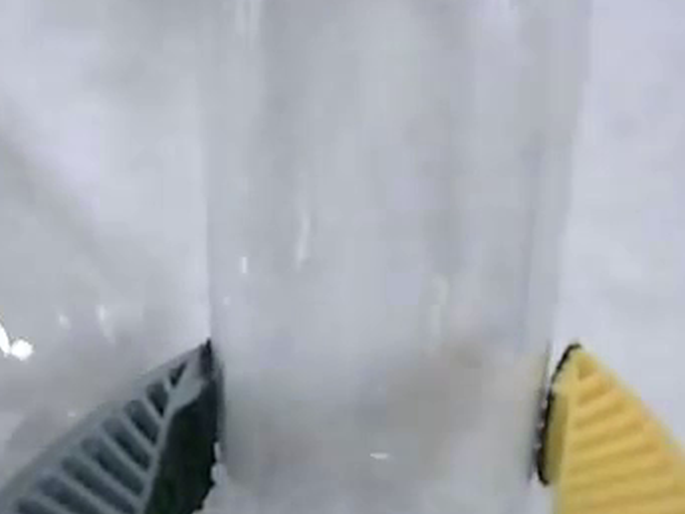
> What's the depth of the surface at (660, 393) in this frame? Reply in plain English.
The depth at the surface at (660, 393) is 145 millimeters.
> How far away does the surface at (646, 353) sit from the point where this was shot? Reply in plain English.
The range from the camera to the surface at (646, 353) is 142 millimeters.
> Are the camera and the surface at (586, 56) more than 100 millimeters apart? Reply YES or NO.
YES
